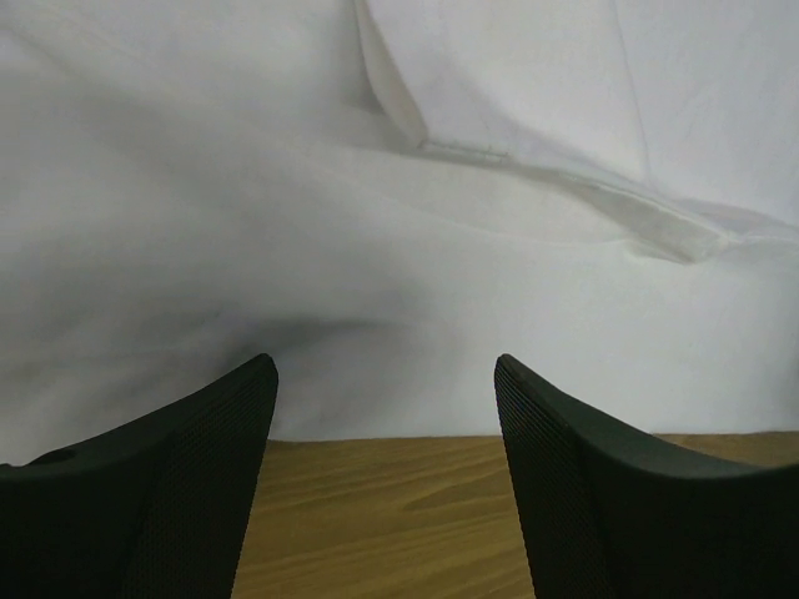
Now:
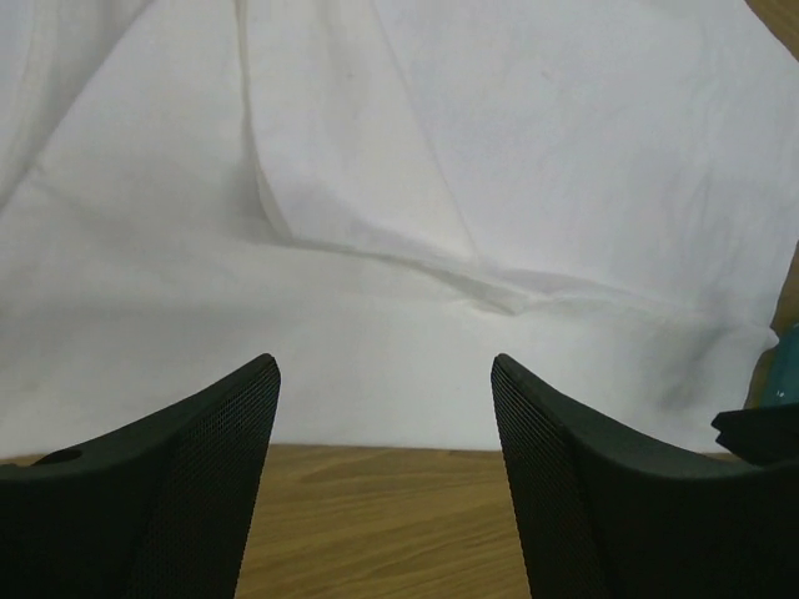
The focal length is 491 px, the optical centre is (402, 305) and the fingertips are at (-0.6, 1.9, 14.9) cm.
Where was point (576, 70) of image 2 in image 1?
out of view
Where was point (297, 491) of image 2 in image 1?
[401, 520]
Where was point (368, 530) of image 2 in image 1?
[477, 557]
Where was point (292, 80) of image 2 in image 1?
out of view
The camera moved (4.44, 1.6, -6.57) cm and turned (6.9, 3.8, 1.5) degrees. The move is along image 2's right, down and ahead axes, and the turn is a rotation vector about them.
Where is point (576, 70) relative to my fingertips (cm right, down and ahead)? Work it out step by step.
Match in image 1: out of view, so can't triangulate
Depth by eye ≈ 29.7 cm
Right of the camera ≈ 10.6 cm
Down from the camera ≈ -14.4 cm
From the fingertips = (right, down, depth) - fingertips = (10.6, -14.4, 29.7) - (-0.6, 1.9, 14.9) = (11.2, -16.3, 14.8) cm
Between the fingers? no
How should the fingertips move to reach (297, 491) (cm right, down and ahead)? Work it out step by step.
Match in image 1: (401, 520)
Lens distortion: small
Corrected for the turn = (401, 520) rotated by (-6.9, -3.8, -1.5) degrees = (374, 596)
Shift in y = 596 - 491 = 105 px
Pixels from centre = 596 - 305 = 291 px
Depth = (focal length * move down - pixels from centre * move ahead) / shift = (491 * 1.6 - 291 * (-6.57)) / 105 = (785.6 - (-1911.87)) / 105 = 2697.47 / 105 = 25.7 cm
Right of the camera = (x - centre x) * depth / focal length = (297 - 402) * 25.7 / 491 = -5.5 cm
Down from the camera = (y - centre y) * depth / focal length = (491 - 305) * 25.7 / 491 = 9.7 cm
From the fingertips = (right, down, depth) - fingertips = (-5.5, 9.7, 25.7) - (-0.6, 1.9, 14.9) = (-4.9, 7.8, 10.8) cm
Between the fingers? no
